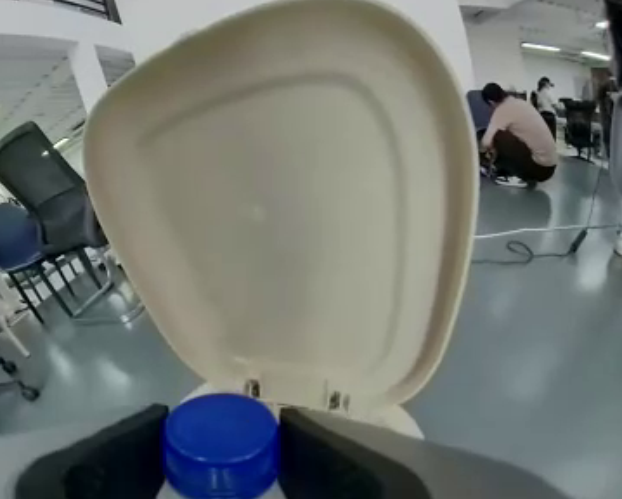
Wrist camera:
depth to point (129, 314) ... 99.3 cm
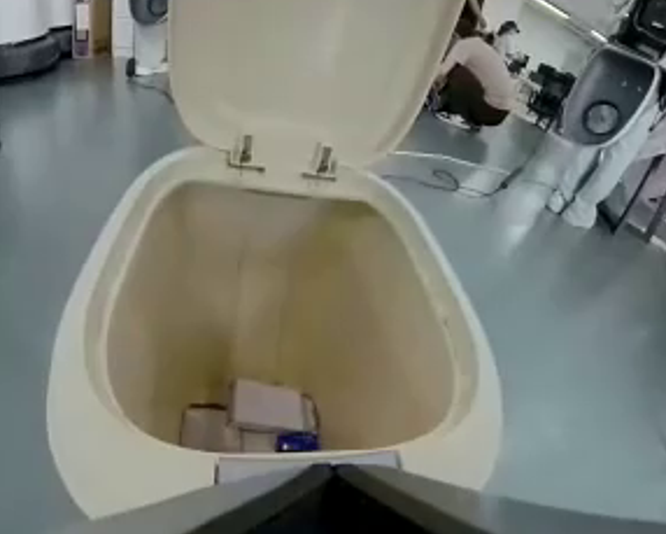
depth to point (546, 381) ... 72.2 cm
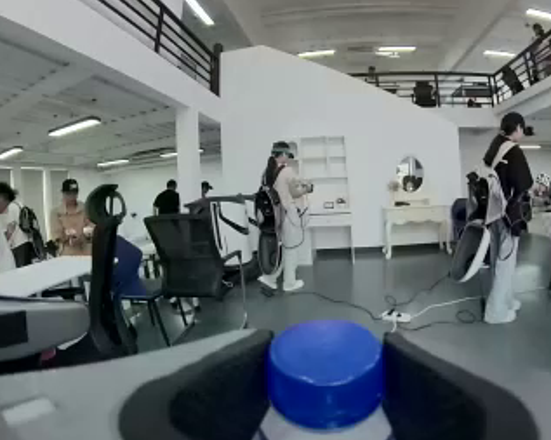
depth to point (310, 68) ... 388.1 cm
